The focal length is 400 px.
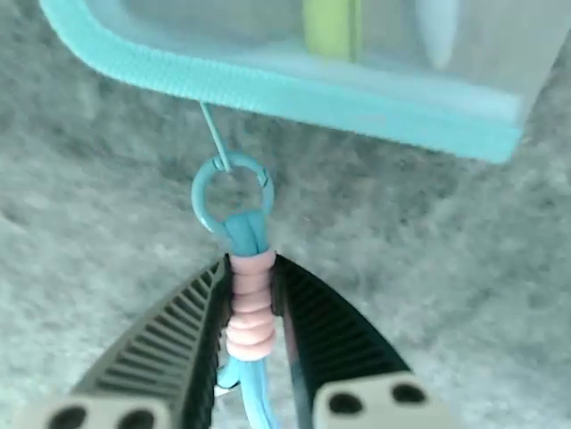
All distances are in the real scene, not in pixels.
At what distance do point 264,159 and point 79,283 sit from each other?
8.1 centimetres

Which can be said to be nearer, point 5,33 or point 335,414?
point 335,414

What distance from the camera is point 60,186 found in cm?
12.6

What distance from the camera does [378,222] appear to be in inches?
5.86

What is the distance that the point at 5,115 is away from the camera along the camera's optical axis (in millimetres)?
114

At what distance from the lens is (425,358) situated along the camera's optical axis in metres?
0.192

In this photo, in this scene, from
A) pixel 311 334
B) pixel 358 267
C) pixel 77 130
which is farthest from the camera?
pixel 358 267

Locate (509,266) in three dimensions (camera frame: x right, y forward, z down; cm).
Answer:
(9.4, 16.9, 2.0)

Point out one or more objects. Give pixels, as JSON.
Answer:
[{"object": "teal ring", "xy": [230, 191]}]

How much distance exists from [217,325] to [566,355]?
0.198 m

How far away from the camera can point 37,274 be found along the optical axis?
0.141 meters

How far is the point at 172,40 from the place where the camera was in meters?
0.108

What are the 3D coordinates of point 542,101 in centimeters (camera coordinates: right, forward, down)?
(8.5, 13.3, -3.8)

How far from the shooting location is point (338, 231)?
148 millimetres

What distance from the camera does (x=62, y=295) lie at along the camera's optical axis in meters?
0.147

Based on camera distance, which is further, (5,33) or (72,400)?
(5,33)

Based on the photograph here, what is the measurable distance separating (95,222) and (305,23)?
9.1 centimetres
